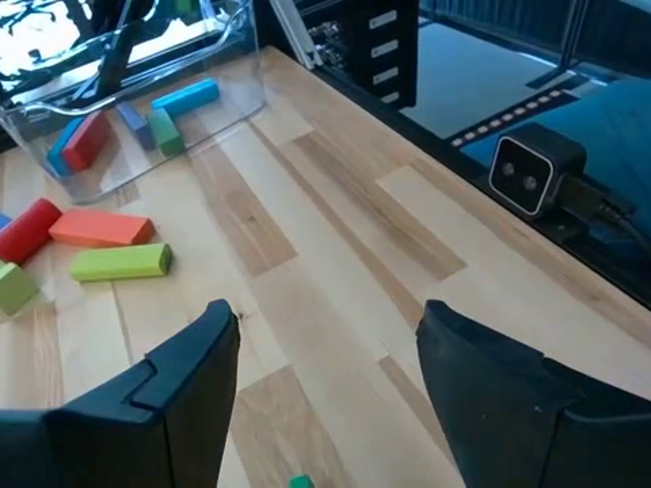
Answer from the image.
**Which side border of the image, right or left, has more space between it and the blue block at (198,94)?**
right

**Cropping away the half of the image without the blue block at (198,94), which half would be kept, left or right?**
left

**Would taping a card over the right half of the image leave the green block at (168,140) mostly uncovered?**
yes

